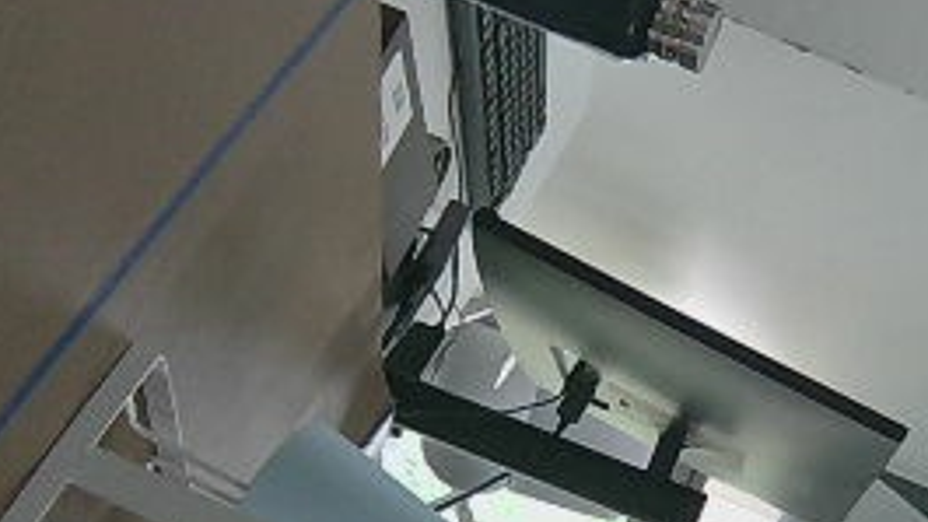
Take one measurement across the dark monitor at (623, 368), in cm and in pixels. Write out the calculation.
Actual span: about 31.5 cm
Opposite edges: (488, 299), (862, 491)
Apparent span = sqrt((862 - 488)^2 + (491 - 299)^2) = 420 px
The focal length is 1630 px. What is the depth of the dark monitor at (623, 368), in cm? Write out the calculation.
Depth = focal length * actual span / apparent span = 1630 * 31.5 / 420 = 122.2 cm
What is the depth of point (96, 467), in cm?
69.0
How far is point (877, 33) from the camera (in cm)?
243.2
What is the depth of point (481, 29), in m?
1.293
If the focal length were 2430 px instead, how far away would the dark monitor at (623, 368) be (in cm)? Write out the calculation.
Depth = focal length * actual span / apparent span = 2430 * 31.5 / 420 = 182.2 cm
